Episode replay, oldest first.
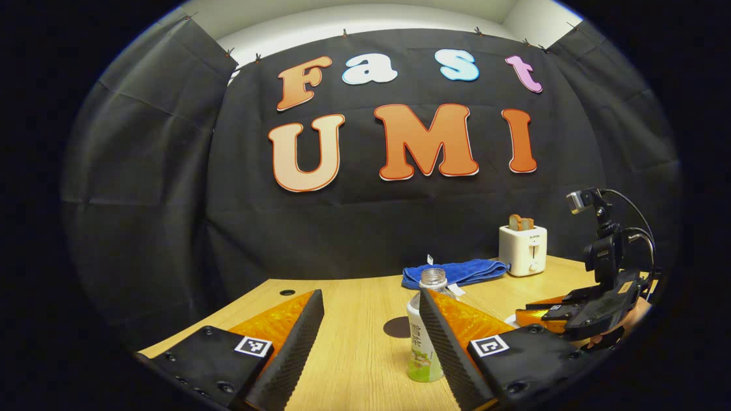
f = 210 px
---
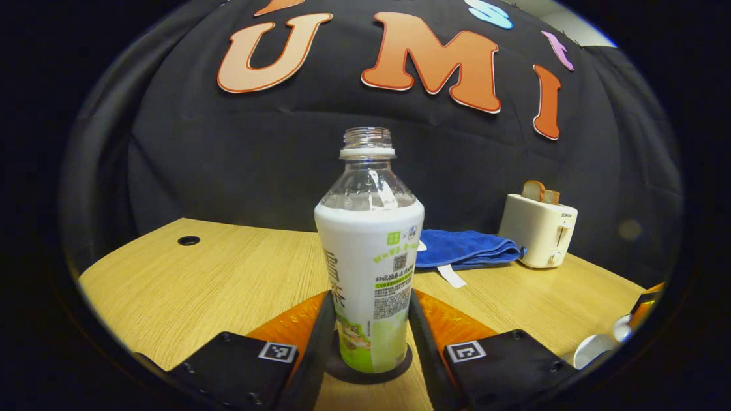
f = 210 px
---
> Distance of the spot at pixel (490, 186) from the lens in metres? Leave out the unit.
0.486
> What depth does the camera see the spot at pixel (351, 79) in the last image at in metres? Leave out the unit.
0.382
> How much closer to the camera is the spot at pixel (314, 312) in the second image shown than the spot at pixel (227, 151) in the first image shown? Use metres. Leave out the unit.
0.681
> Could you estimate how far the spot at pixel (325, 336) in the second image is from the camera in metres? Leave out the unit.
0.090
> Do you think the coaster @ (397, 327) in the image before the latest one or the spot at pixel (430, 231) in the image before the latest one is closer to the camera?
coaster @ (397, 327) in the image before the latest one
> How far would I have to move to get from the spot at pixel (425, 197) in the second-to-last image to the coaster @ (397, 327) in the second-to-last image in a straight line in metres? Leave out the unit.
0.490
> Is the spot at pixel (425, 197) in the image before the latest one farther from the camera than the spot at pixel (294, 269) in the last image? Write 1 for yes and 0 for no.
1
